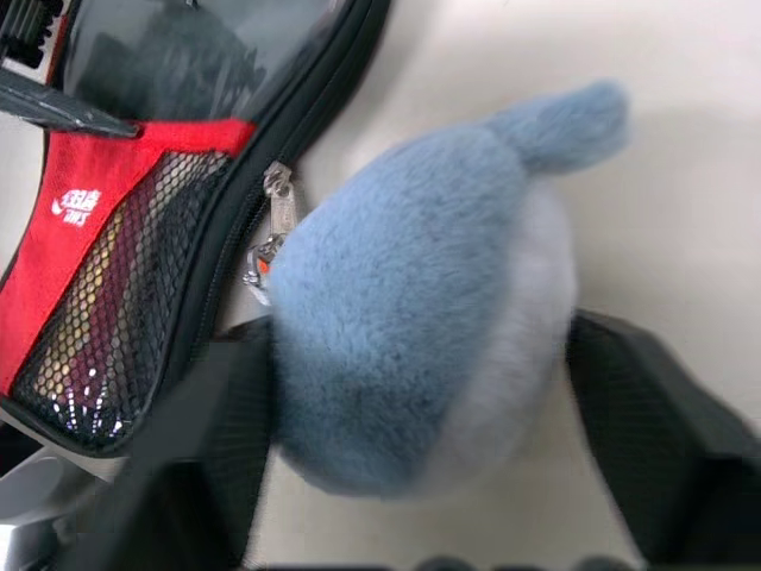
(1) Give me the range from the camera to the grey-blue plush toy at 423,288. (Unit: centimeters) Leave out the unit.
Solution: 7.4
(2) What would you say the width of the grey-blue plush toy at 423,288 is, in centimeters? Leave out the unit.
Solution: 5.4
